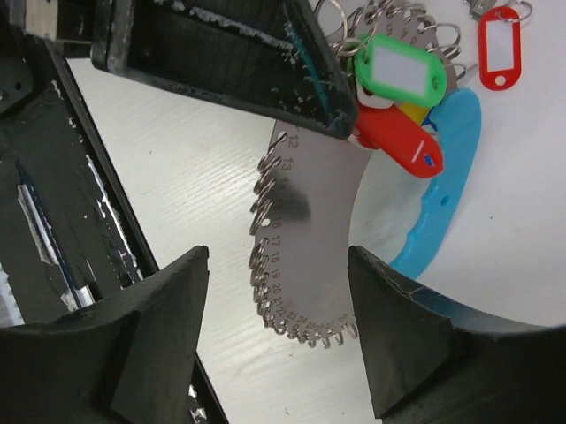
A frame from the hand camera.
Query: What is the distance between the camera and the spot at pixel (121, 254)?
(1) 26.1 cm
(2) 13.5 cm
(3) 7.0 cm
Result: (1)
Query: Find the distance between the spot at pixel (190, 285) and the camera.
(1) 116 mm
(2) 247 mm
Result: (1)
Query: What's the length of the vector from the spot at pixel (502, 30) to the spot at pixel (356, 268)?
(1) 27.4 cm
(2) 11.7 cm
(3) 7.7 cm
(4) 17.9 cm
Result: (4)
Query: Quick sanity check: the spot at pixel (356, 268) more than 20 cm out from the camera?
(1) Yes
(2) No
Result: (2)
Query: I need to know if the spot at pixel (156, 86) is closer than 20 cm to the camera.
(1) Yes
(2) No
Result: (1)
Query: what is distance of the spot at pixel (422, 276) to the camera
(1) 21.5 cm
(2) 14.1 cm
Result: (1)
